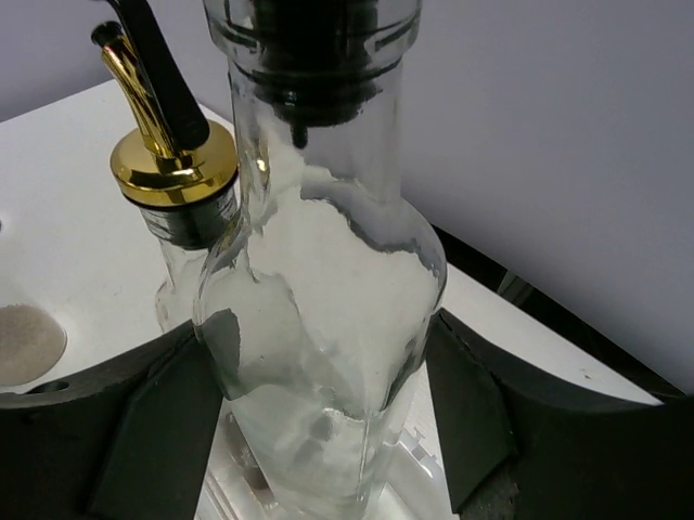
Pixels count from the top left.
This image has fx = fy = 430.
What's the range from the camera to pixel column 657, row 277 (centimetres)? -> 33.7
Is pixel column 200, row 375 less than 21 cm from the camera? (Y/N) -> Y.
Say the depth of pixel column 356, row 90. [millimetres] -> 68
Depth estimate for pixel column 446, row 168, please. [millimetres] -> 433
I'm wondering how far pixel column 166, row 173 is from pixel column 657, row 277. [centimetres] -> 37.4
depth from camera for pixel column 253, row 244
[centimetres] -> 9.4
